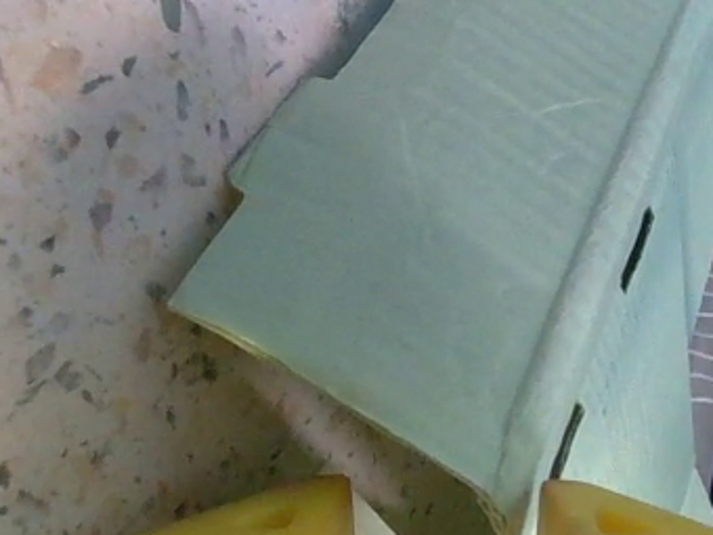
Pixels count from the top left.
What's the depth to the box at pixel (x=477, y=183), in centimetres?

10.0 cm from the camera.

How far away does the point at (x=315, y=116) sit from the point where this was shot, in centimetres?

Its depth is about 9.7 cm.

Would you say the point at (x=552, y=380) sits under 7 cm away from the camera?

no

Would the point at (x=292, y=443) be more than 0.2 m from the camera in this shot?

no

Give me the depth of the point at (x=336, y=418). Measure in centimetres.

Approximately 11.8 cm.

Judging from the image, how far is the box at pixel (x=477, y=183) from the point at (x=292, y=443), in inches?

Roughly 1.6 in in a straight line.

